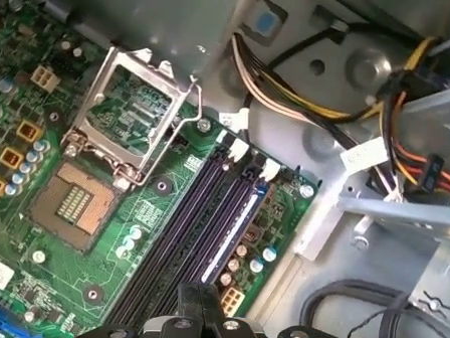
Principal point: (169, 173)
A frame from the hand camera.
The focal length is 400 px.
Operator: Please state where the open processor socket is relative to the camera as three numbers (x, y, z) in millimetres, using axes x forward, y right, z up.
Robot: (231, -50, -16)
